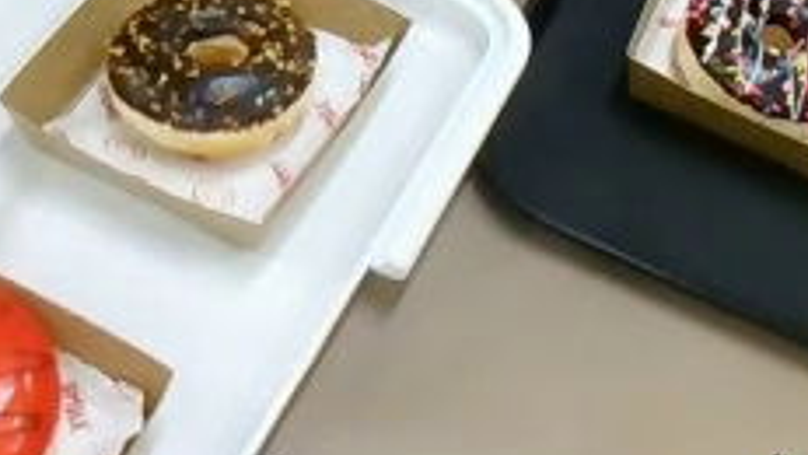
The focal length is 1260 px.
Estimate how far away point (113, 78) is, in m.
0.527
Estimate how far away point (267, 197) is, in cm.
52.1
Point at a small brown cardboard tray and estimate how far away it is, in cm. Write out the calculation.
Pixel: (57, 75)
Edges: (76, 12), (341, 139)
Size in pixels = √((341 − 76)² + (139 − 12)²) = 294 px
Actual size ≈ 13.1 cm
Depth = focal length × actual size ÷ size in pixels = 1260 × 13.1 ÷ 294 = 56.1 cm
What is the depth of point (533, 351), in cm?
50.4
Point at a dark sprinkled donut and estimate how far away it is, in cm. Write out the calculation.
Pixel: (215, 57)
Edges: (106, 57), (316, 57)
Size in pixels = 316 − 106 = 210 px
Actual size ≈ 9.1 cm
Depth = focal length × actual size ÷ size in pixels = 1260 × 9.1 ÷ 210 = 54.6 cm
